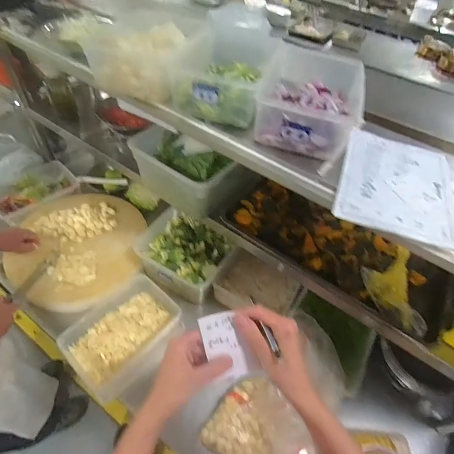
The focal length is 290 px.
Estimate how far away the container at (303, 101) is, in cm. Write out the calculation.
Endpoints: (257, 90), (363, 116)
True size ≈ 24.2 cm
Size in pixels = sqrt((363 - 257)^2 + (116 - 90)^2) = 109 px
Depth = focal length * true size / size in pixels = 290 * 24.2 / 109 = 64.4 cm
